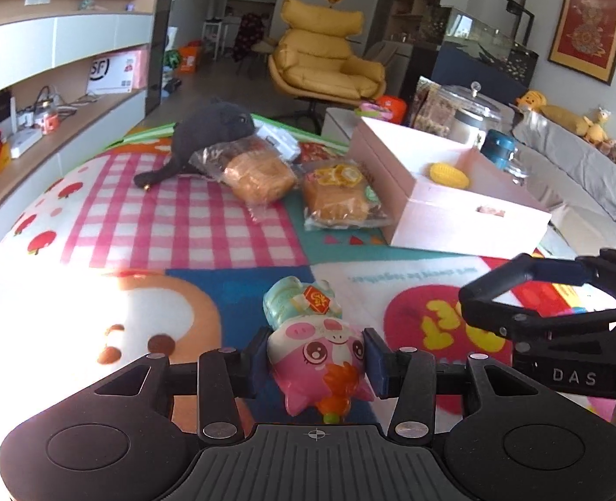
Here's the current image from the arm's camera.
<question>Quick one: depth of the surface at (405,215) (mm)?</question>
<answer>around 270 millimeters</answer>
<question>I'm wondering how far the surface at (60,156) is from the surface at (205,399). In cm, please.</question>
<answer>around 134.8 centimeters</answer>
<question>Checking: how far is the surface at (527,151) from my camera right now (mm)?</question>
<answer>around 1492 millimeters</answer>
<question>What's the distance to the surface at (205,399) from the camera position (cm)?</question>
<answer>around 7.0 centimeters</answer>
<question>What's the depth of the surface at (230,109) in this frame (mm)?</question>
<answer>around 297 millimeters</answer>
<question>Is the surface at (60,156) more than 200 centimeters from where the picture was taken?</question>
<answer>no</answer>
